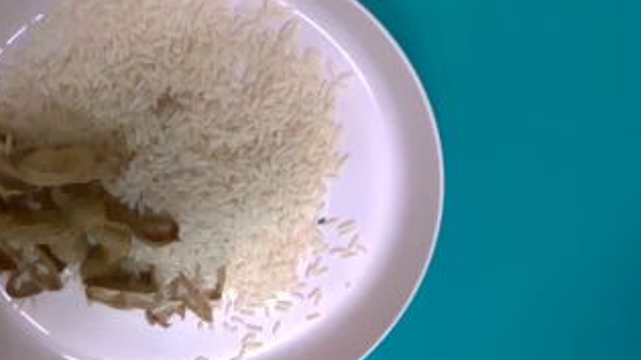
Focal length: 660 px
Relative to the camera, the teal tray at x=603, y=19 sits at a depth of 10 in.
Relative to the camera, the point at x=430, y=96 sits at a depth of 10 in.
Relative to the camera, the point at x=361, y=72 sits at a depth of 9 in.
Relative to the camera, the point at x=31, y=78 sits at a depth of 8 in.
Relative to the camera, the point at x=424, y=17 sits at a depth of 9 in.
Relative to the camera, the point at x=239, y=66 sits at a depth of 9 in.
